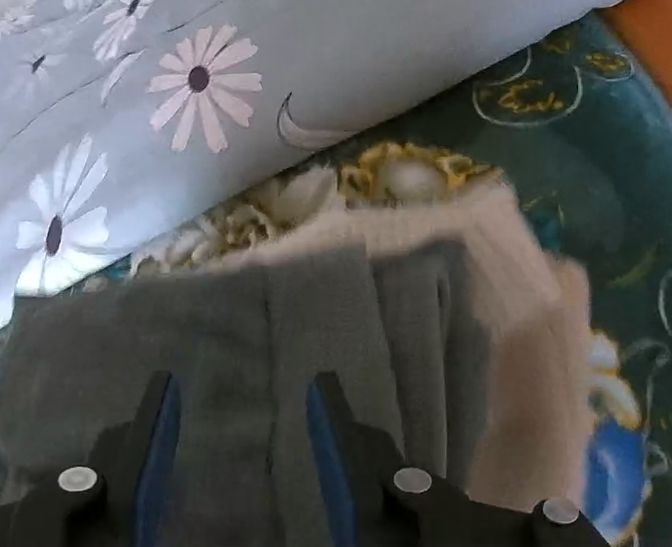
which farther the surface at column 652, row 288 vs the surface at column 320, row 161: the surface at column 320, row 161
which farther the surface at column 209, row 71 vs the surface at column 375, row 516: the surface at column 209, row 71
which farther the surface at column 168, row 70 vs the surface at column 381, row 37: the surface at column 168, row 70
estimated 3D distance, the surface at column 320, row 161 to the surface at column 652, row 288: 28.3 centimetres
